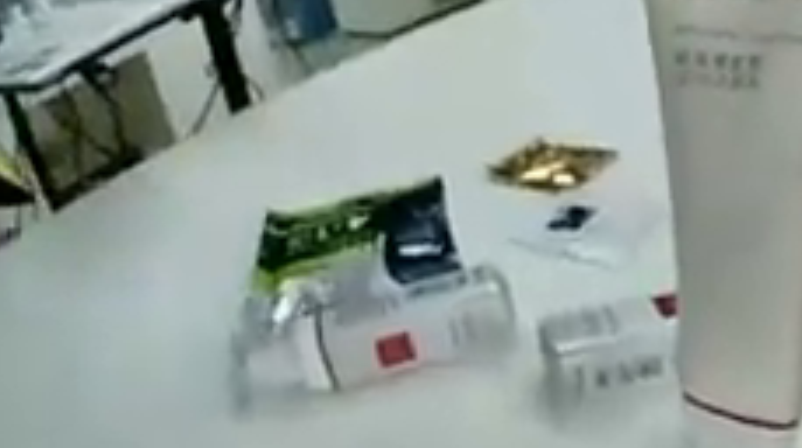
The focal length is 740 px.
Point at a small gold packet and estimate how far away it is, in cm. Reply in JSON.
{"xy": [544, 166], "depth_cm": 46.6}
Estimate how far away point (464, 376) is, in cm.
31.2
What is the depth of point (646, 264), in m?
0.360
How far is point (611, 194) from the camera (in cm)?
42.6
